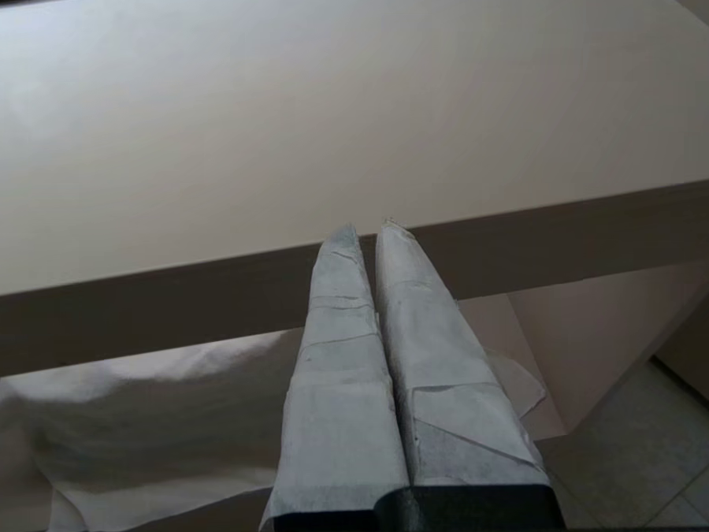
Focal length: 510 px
Question: the depth at the spot at (302, 118)? I need it in inches. Roughly is fine.
Answer: 11 inches

Question: Between the spot at (232, 496) and the spot at (31, 350), what's closest to the camera?
Answer: the spot at (31, 350)

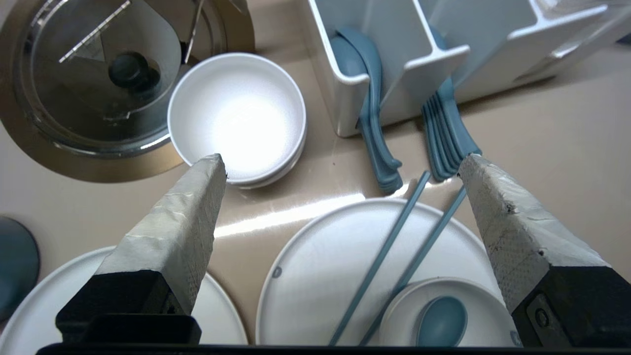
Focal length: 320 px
Question: the depth at the spot at (288, 335)? I need it in inches. Roughly is fine.
Answer: 11 inches

